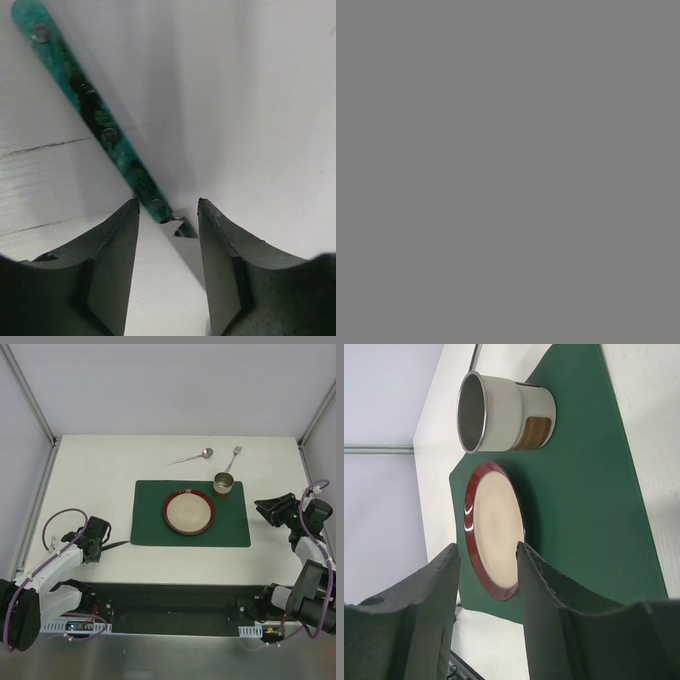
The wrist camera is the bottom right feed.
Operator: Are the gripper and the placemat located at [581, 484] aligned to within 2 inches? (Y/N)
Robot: N.
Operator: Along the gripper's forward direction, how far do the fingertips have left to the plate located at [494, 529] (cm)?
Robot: 16.4
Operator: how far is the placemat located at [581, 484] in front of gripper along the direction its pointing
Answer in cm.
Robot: 10.3
